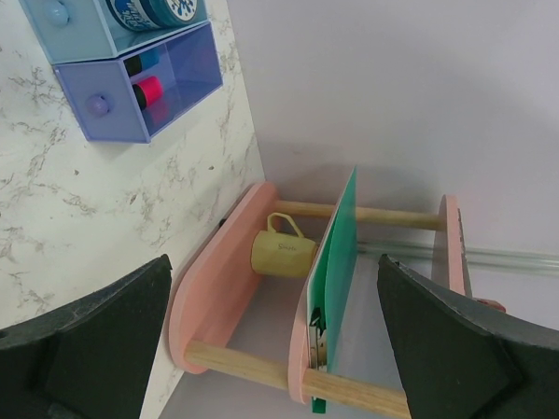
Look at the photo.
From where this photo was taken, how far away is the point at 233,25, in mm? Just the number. 612
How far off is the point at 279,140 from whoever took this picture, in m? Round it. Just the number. 0.71
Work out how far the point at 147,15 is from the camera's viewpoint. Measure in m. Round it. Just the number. 0.36
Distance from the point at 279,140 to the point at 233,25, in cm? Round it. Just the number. 22
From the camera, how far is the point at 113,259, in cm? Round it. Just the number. 40
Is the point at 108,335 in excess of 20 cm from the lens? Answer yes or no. no
